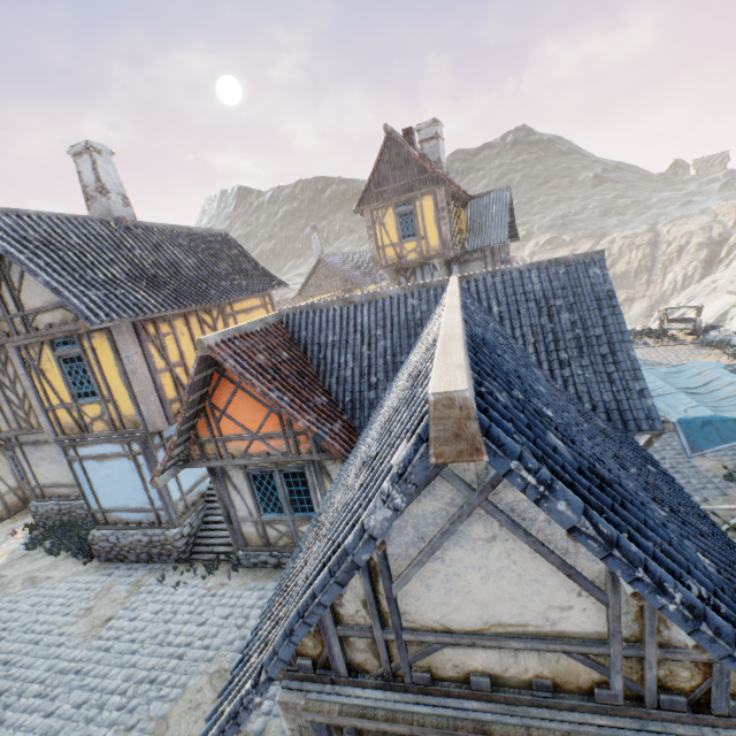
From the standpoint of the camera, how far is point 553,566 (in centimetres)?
260

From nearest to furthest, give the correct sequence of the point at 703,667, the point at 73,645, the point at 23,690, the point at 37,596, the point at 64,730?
the point at 703,667 < the point at 64,730 < the point at 23,690 < the point at 73,645 < the point at 37,596

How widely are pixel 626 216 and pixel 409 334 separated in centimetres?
9217

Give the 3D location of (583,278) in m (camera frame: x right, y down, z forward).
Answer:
(4.59, -1.90, 7.83)

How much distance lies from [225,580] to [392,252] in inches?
601

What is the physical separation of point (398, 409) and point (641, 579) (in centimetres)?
168

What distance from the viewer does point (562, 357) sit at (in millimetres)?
7336

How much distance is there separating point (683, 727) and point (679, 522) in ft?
4.70

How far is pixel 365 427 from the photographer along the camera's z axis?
7.82m

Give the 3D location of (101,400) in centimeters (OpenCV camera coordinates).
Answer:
(-715, 88, 988)

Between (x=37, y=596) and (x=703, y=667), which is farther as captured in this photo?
(x=37, y=596)

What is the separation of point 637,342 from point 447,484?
24464 millimetres

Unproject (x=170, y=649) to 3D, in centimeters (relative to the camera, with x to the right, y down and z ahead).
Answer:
(-430, 612, 802)

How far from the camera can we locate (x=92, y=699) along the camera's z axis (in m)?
7.27

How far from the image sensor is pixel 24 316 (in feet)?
31.4

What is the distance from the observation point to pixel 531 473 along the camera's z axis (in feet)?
5.10

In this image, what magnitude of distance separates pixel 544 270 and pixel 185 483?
11.4m

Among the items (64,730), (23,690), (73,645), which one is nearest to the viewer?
(64,730)

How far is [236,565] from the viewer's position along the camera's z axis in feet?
32.8

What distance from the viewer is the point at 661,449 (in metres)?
11.4

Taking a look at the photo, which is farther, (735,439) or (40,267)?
(40,267)

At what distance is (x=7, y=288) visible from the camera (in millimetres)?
9422

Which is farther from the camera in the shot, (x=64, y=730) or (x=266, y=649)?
(x=64, y=730)
